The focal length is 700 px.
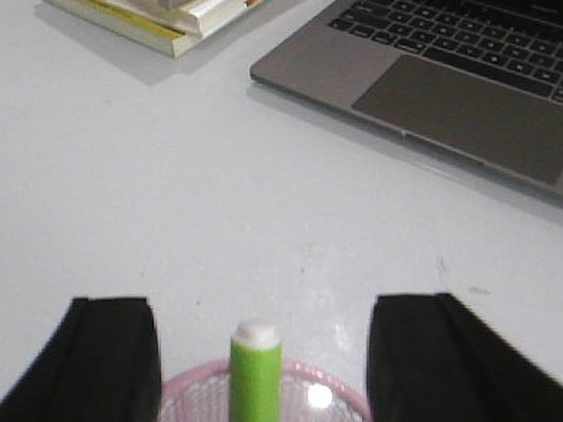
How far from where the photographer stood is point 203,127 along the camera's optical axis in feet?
1.533

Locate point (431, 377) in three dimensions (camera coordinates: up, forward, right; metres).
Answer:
(-0.022, 0.097, 0.020)

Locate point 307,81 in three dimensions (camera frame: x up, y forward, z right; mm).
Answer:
(92, 495, 18)

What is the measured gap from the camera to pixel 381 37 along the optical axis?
540 mm

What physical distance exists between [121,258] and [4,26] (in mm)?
278

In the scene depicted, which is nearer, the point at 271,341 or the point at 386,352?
the point at 386,352

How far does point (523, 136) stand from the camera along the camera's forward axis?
18.07 inches

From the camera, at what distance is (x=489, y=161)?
441 mm

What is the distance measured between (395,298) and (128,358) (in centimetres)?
4.4

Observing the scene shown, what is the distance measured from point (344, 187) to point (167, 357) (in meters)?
0.155

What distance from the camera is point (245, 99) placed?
49.2cm

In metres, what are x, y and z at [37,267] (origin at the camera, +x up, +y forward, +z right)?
(-0.030, 0.375, -0.131)

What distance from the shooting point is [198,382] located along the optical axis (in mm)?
222

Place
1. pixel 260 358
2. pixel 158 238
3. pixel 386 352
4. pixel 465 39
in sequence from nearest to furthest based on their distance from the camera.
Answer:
pixel 386 352 → pixel 260 358 → pixel 158 238 → pixel 465 39

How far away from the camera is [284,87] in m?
0.491

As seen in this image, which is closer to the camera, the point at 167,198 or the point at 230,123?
the point at 167,198

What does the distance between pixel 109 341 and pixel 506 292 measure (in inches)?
12.37

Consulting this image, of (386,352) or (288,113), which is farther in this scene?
(288,113)

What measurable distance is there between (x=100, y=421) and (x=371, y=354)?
45 millimetres

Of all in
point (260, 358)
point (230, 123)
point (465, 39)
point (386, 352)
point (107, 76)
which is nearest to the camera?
point (386, 352)

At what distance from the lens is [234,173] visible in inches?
17.18

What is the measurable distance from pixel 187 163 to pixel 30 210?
98 millimetres

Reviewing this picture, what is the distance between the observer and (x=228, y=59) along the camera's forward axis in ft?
1.733
